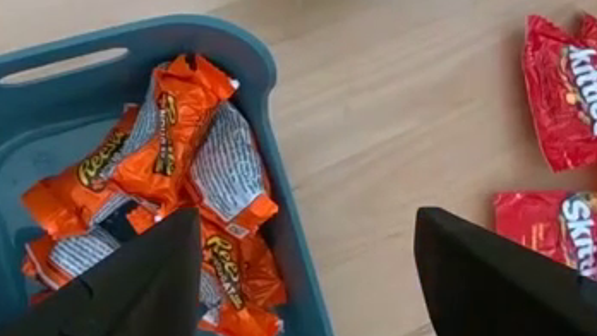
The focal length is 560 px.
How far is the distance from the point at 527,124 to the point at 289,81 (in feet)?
0.44

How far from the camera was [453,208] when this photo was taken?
297 mm

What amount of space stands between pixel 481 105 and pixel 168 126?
0.17 metres

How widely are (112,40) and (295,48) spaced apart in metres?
0.11

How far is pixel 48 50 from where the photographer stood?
0.572 feet

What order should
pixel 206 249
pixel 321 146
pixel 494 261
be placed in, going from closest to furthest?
pixel 494 261, pixel 206 249, pixel 321 146

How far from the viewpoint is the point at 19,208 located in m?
0.24

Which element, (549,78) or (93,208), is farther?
(549,78)

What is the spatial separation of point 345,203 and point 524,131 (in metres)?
0.11

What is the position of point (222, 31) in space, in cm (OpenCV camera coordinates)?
(-2.6, -4.7, 18.8)

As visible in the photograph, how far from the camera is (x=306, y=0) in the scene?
0.913 feet

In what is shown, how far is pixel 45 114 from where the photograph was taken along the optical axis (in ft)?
0.77

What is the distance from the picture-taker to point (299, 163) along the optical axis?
27.8 centimetres

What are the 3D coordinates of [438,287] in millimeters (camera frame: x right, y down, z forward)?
(24, 20, 98)

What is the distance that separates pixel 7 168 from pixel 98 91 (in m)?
0.06

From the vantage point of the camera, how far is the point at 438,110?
0.969 ft

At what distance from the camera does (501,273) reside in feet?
0.26

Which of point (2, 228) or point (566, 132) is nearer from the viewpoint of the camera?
point (2, 228)

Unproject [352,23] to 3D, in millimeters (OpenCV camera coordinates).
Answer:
(27, -75, 284)

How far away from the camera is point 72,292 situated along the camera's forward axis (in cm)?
6.8

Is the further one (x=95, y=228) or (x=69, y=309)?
(x=95, y=228)

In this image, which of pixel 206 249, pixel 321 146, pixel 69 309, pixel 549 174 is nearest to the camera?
pixel 69 309

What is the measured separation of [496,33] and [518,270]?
0.825ft
